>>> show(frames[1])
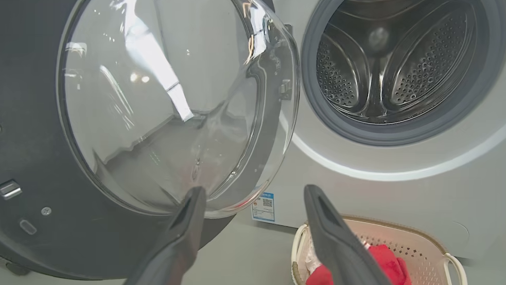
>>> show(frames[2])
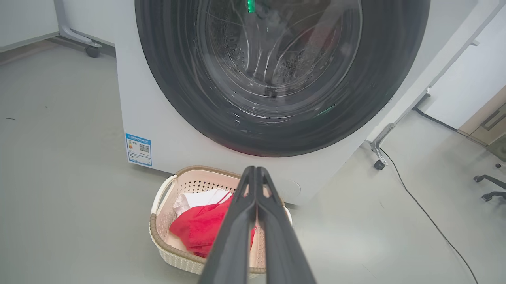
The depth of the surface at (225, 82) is 40.5 centimetres.
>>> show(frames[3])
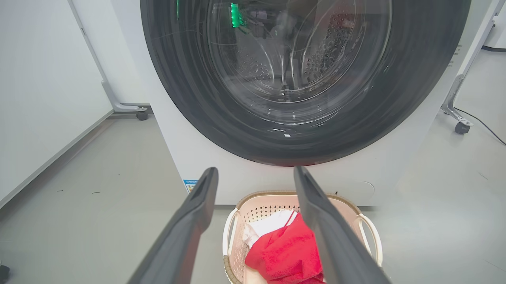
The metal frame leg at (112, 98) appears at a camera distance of 102.8 centimetres.
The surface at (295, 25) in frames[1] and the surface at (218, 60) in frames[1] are 24.3 centimetres apart.
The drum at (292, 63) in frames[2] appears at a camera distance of 38.3 centimetres.
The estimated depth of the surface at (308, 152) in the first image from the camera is 54.6 centimetres.
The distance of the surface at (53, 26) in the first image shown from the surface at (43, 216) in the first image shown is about 14.0 centimetres.
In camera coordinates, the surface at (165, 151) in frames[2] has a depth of 49.9 centimetres.
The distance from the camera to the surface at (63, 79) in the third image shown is 75.4 centimetres.
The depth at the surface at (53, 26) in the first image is 16.8 centimetres.
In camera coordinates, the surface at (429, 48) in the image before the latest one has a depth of 30.9 centimetres.
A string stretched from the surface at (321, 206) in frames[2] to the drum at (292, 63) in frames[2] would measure 53.1 centimetres.
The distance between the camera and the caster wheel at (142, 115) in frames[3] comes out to 108.1 centimetres.
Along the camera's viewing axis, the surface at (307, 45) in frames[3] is 33.5 centimetres out.
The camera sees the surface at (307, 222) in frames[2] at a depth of 61.8 centimetres.
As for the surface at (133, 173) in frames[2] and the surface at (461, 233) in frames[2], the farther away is the surface at (461, 233) in frames[2].
